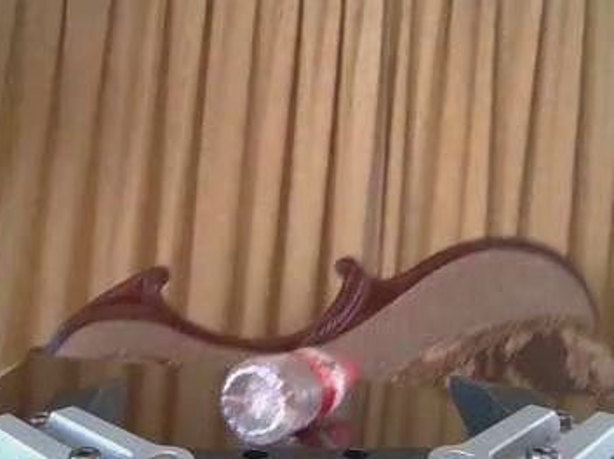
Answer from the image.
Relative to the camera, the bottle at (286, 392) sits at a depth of 50.0 cm.
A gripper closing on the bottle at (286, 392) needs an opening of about 6.2 cm.
